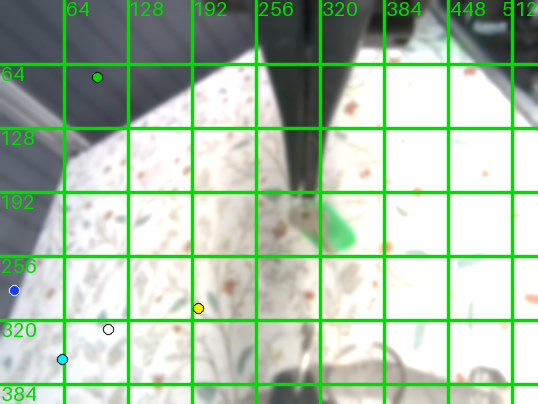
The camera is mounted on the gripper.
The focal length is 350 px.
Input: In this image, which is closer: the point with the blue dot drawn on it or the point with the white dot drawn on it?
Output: The point with the white dot drawn on it
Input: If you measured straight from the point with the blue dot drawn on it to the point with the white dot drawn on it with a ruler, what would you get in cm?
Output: 30.1 cm
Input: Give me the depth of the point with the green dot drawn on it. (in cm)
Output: 71.3 cm
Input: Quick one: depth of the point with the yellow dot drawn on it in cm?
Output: 37.7 cm
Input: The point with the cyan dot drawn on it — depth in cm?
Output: 44.6 cm
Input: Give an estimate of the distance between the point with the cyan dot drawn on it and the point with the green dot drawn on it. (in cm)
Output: 49.5 cm
